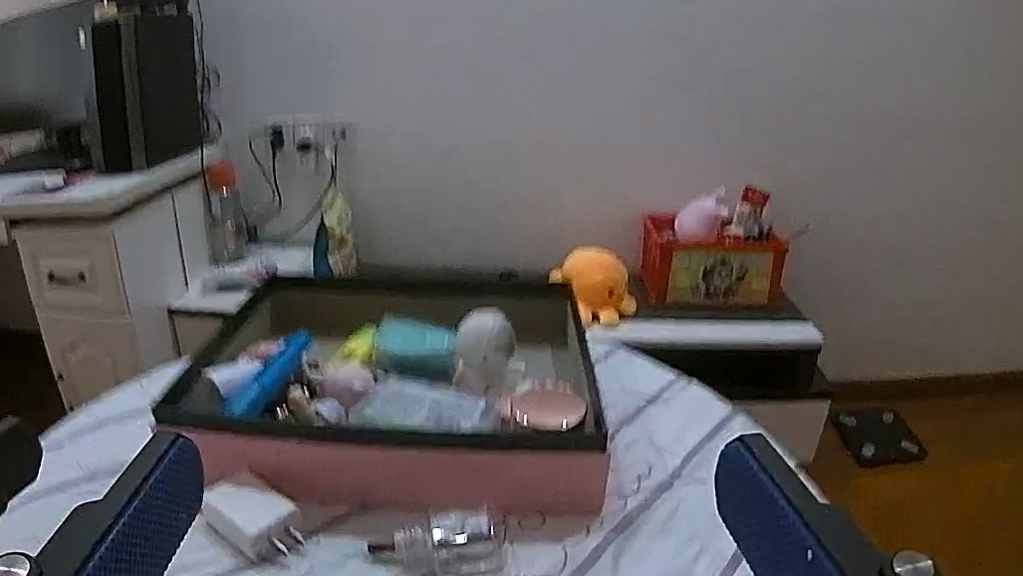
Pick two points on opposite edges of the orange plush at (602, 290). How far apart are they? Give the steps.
Physical size ≈ 18.7 cm
Opposite edges: (570, 251), (625, 318)
Apparent size = sqrt((625 - 570)^2 + (318 - 251)^2) = 87 px
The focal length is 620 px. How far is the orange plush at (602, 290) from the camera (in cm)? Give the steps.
Distance = focal length * physical size / apparent size = 620 * 18.7 / 87 = 133.3 cm
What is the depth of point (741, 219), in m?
1.38
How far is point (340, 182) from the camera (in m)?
1.55
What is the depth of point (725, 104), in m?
1.38
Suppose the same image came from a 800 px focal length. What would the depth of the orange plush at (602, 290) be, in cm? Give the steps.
Distance = focal length * physical size / apparent size = 800 * 18.7 / 87 = 172.0 cm
